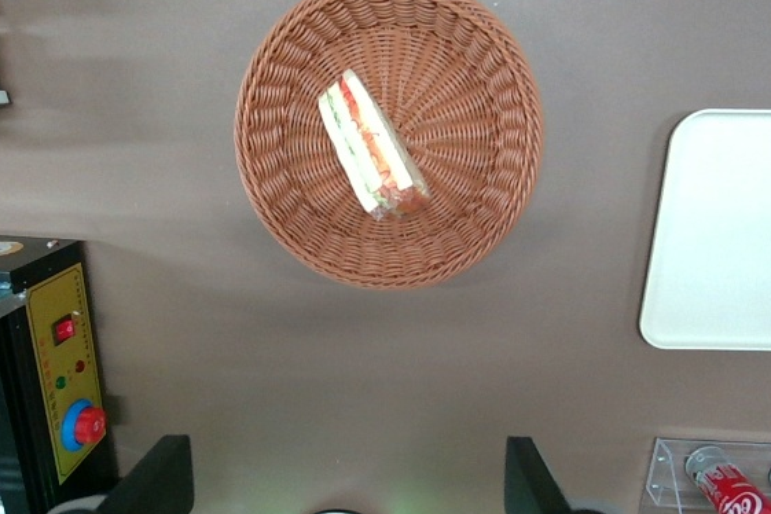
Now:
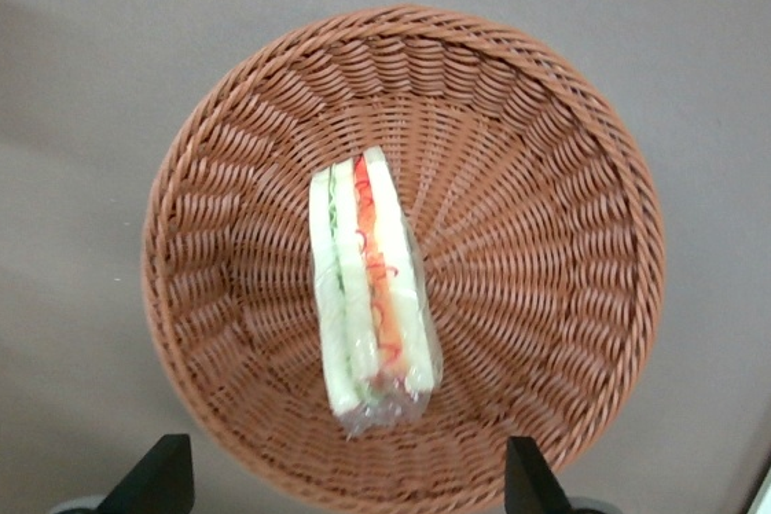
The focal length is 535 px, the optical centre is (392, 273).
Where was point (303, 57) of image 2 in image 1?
[289, 32]
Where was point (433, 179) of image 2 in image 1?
[388, 77]
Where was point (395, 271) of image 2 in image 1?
[377, 134]
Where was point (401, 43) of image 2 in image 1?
[342, 3]
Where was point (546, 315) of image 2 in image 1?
[484, 137]
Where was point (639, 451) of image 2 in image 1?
[574, 206]
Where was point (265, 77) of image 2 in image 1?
[273, 51]
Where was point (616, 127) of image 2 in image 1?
[479, 9]
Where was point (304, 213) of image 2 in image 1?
[320, 124]
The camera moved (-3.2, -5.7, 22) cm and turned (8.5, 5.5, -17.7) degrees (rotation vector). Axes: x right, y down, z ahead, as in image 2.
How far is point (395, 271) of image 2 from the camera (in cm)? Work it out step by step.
Match in image 1: (377, 134)
Lens distortion: small
Without the rotation = (377, 134) rotated by (-8.5, -5.5, 17.7) degrees = (357, 209)
Disparity in y = 209 - 271 = -62 px
Pixels from centre = 209 - 273 = -64 px
Depth = (focal length * move down - pixels from centre * move ahead) / disparity = (535 * (-5.7) - (-64) * 22) / (-62) = (-3049.5 - (-1408)) / (-62) = -1641.5 / (-62) = 26.5 cm
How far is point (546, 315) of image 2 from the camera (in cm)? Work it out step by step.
Match in image 1: (484, 137)
Lens distortion: small
Without the rotation = (484, 137) rotated by (-8.5, -5.5, 17.7) degrees = (455, 244)
Disparity in x = 455 - 546 = -91 px
Pixels from centre = 455 - 392 = 63 px
Depth = (focal length * move right - pixels from centre * move ahead) / disparity = (535 * (-3.2) - 63 * 22) / (-91) = (-1712 - 1386) / (-91) = -3098 / (-91) = 34.0 cm
